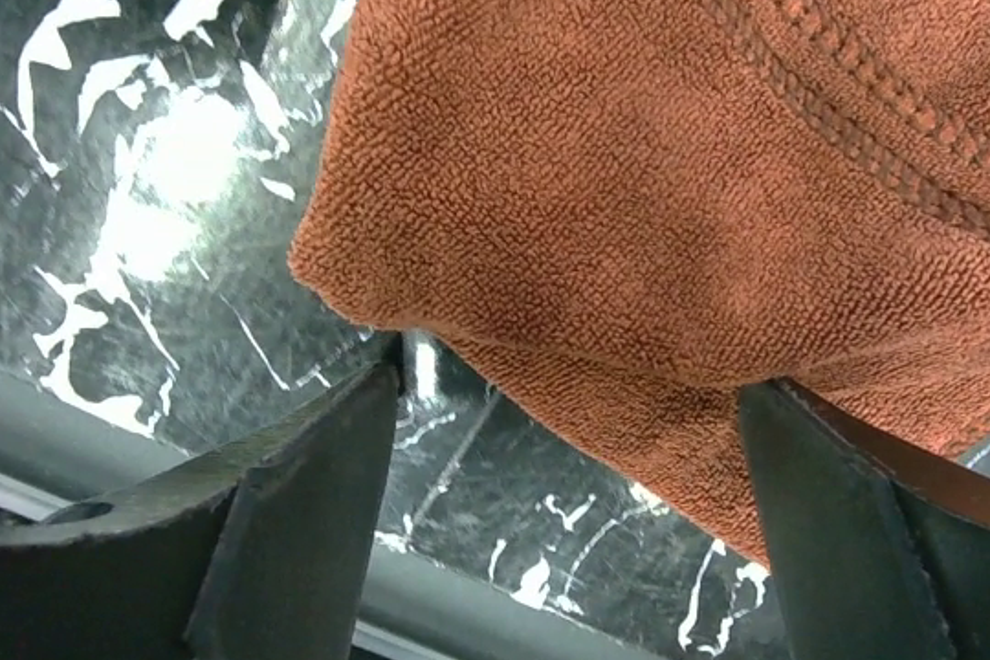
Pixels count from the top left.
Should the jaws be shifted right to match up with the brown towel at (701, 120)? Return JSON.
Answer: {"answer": true}
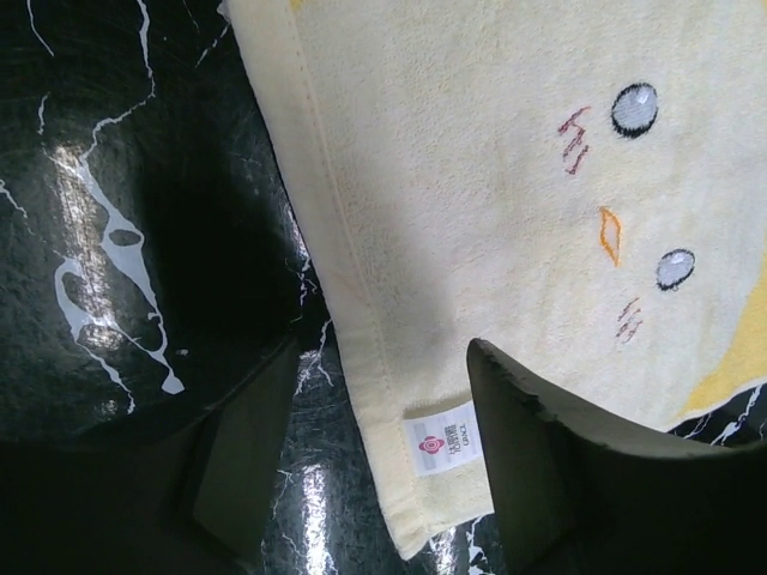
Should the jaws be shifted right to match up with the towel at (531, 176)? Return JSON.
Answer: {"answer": true}
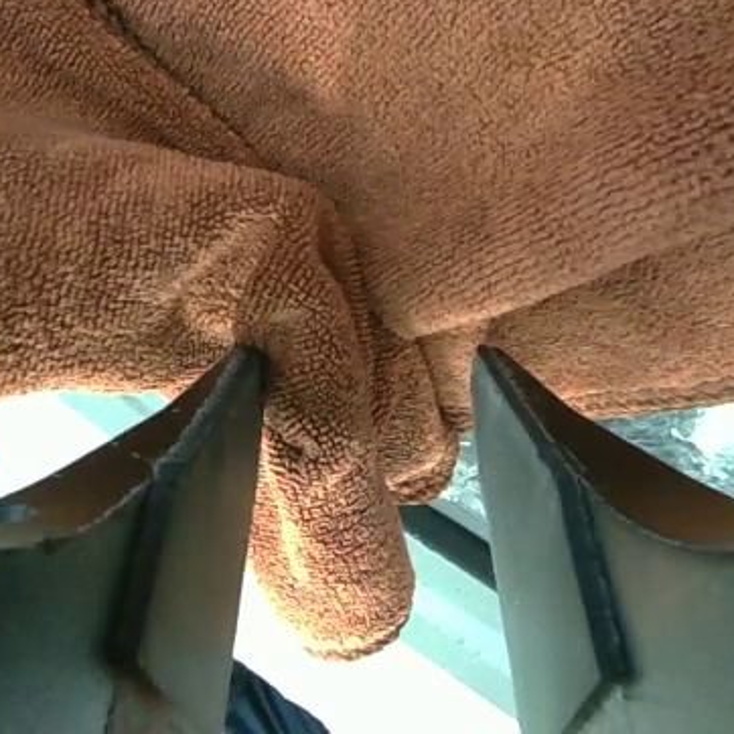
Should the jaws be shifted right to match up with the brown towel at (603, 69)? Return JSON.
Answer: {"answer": true}
